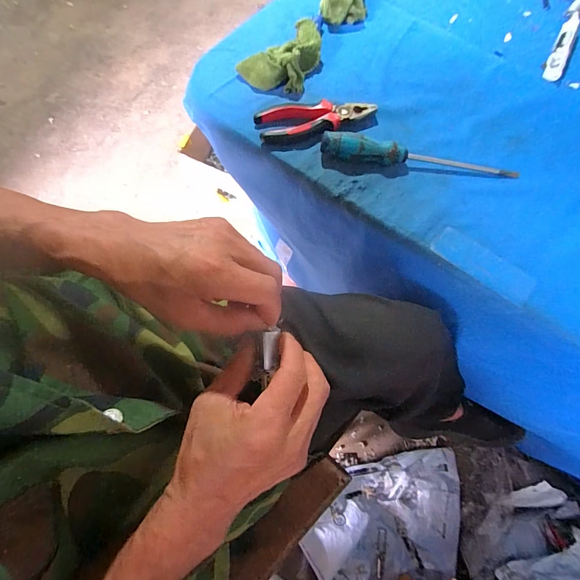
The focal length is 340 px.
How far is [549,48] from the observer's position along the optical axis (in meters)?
0.527

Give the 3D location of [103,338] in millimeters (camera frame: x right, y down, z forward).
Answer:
(-170, 44, 302)

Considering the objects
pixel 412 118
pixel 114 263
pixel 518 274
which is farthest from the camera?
pixel 412 118

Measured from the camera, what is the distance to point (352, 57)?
0.516 meters

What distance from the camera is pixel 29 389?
17.4 centimetres

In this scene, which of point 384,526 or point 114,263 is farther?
point 384,526

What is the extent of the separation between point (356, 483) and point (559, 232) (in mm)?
714

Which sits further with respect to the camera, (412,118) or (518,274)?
(412,118)

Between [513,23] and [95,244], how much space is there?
711mm

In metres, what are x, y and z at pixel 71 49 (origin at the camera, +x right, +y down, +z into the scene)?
(-0.953, -1.042, 1.432)

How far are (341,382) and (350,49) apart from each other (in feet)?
1.633

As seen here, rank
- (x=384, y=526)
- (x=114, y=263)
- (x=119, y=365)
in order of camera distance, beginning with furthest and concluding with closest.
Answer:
(x=384, y=526)
(x=119, y=365)
(x=114, y=263)

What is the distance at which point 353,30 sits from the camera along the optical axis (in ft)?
1.776

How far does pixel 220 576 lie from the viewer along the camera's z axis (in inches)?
15.72

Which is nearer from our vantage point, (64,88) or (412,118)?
(412,118)

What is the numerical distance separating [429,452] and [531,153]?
734mm

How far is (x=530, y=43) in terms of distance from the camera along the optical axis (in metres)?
0.537

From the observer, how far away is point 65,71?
1.386 metres

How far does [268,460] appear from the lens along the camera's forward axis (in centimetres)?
22.6

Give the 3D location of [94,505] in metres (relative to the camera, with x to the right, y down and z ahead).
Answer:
(-0.156, 0.171, 0.262)

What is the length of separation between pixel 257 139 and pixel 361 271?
9.09 inches

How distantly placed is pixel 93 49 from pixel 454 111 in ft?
5.356

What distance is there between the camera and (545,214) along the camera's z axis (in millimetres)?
424
